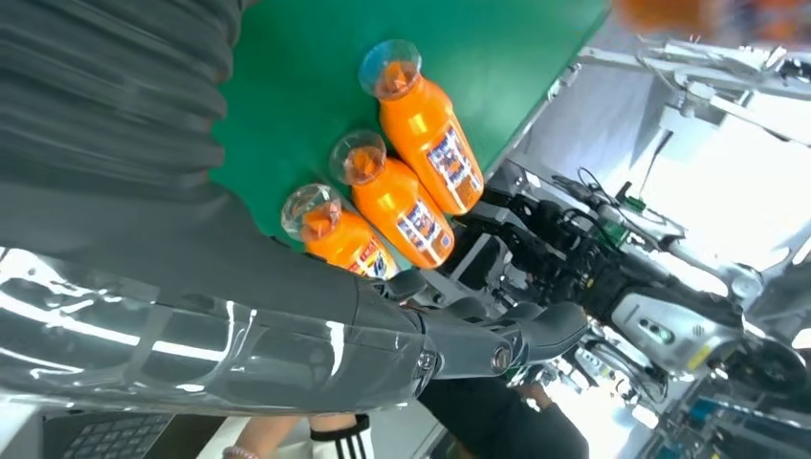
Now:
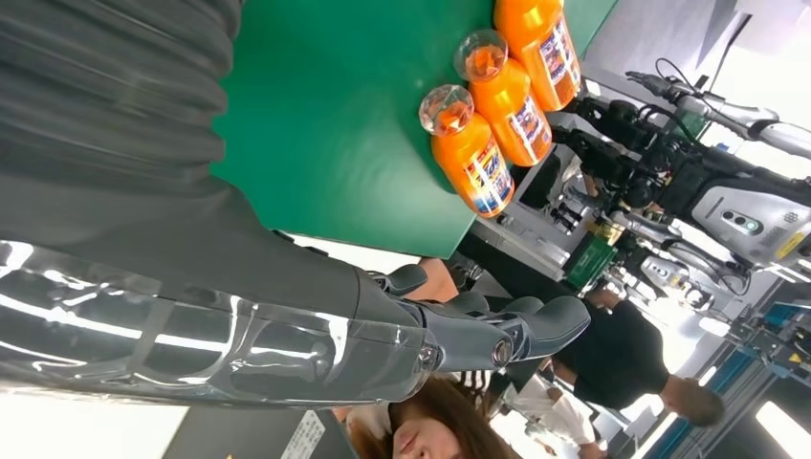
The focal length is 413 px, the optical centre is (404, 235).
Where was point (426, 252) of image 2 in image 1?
hidden
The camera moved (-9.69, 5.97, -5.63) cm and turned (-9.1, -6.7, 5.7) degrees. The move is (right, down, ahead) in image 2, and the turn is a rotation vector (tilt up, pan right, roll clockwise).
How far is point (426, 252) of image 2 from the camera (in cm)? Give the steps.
Match in image 1: hidden, so can't triangulate
Depth by eye ~ 68.2 cm
